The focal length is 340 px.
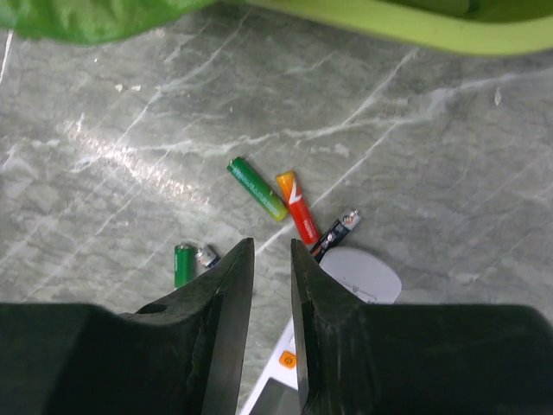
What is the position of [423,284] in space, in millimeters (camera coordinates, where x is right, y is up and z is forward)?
(85, -47, 203)

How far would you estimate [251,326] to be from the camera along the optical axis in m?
0.22

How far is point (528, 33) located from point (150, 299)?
23.2 cm

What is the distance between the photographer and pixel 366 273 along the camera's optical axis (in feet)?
0.59

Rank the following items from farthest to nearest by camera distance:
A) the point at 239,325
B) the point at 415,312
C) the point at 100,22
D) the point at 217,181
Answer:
1. the point at 217,181
2. the point at 239,325
3. the point at 100,22
4. the point at 415,312

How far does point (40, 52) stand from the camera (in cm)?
19.4

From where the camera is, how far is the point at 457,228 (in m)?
0.19

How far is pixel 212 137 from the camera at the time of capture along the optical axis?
19.5 centimetres

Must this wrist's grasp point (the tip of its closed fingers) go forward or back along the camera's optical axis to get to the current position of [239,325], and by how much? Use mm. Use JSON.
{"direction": "back", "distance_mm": 30}

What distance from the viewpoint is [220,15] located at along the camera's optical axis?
0.18 meters

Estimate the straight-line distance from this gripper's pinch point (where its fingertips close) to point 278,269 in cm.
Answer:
6.5

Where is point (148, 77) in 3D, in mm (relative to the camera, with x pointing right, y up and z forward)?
(-76, 72, 191)

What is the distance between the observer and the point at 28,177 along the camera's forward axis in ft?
0.70

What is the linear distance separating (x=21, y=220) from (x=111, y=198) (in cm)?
6.7

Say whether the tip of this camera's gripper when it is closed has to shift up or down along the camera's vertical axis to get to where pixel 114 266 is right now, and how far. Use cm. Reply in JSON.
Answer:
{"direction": "down", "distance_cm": 2.2}

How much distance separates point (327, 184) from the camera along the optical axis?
0.20 metres

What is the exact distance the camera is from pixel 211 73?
0.19 metres

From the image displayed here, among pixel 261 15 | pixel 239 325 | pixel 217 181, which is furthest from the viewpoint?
pixel 217 181

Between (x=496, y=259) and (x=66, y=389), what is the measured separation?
219 mm

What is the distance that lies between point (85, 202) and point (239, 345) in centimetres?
15.2

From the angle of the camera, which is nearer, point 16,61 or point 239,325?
point 239,325

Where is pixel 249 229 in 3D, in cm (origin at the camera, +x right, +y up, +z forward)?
(-2.0, -1.5, 20.6)

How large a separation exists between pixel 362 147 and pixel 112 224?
16.0 cm

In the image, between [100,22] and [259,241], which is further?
[259,241]

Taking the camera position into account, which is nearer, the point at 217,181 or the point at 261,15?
the point at 261,15

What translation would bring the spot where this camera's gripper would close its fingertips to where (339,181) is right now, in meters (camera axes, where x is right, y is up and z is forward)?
(0.037, 0.032, 0.045)

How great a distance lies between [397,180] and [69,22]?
6.42 inches
